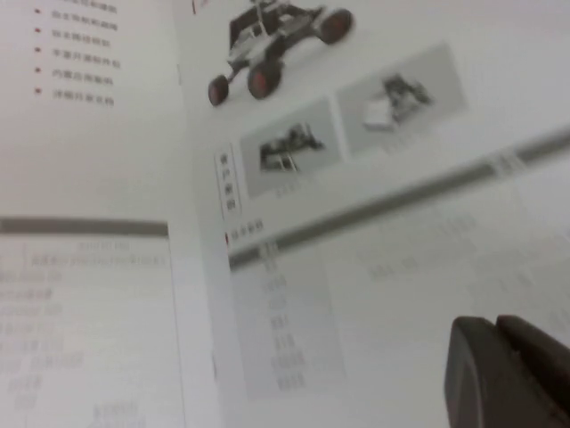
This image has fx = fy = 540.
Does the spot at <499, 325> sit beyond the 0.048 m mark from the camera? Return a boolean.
True
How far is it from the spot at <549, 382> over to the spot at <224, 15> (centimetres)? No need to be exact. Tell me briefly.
The distance separating the spot at <549, 382> and the spot at <224, 15> is roughly 25 cm.
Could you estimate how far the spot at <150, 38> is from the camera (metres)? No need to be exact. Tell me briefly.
The camera sees the spot at <150, 38> at a depth of 0.28 m.
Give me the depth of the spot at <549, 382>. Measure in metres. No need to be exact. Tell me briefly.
In camera coordinates, the spot at <549, 382> has a depth of 0.09 m.
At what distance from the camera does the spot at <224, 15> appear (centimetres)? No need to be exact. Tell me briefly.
In camera coordinates, the spot at <224, 15> has a depth of 29 cm.
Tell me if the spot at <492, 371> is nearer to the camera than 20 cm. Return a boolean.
True
